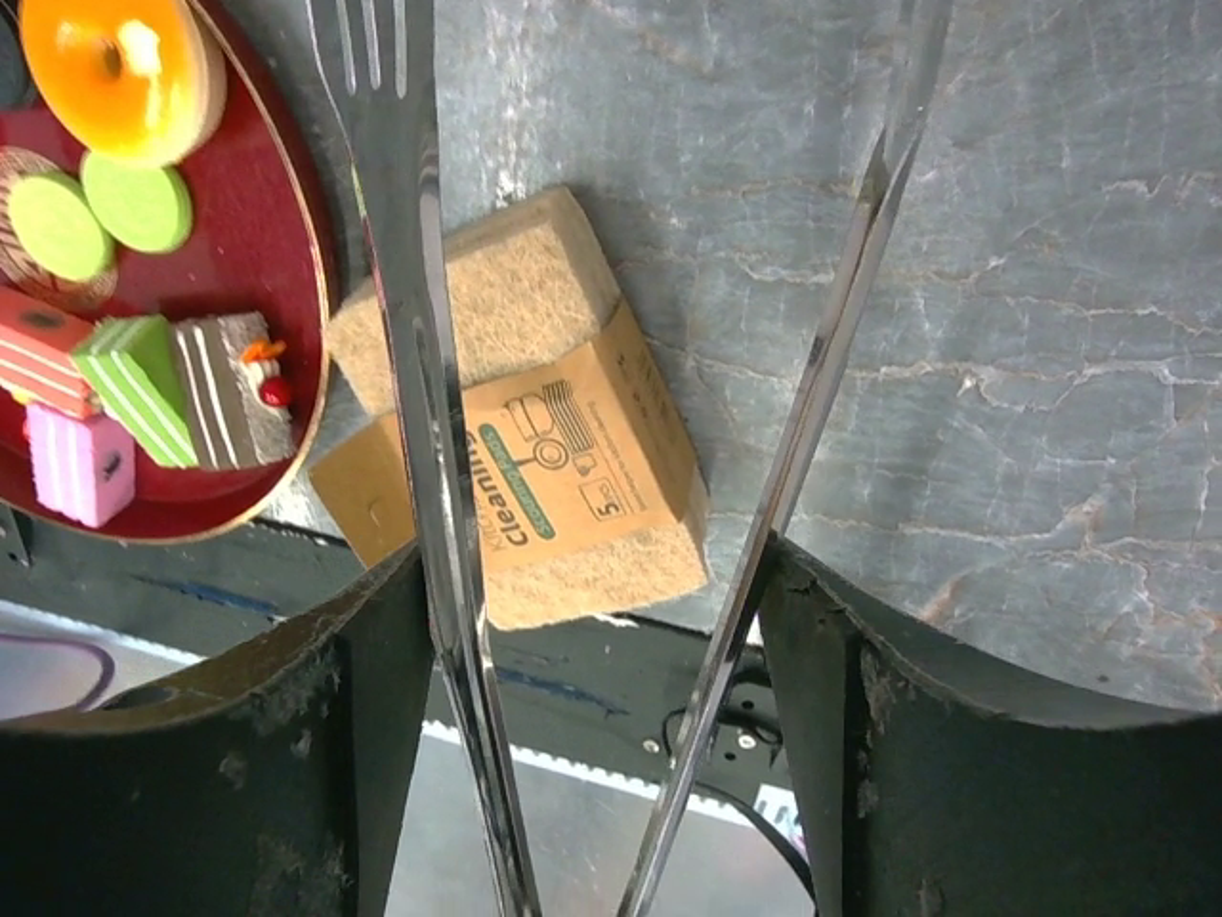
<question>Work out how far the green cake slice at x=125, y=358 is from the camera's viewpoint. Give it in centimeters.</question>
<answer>30.4 cm</answer>
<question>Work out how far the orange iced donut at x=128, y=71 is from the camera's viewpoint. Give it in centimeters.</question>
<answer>25.2 cm</answer>
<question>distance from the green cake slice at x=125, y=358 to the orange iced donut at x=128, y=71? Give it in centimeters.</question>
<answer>11.0 cm</answer>
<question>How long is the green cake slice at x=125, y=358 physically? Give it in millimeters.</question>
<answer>59 mm</answer>
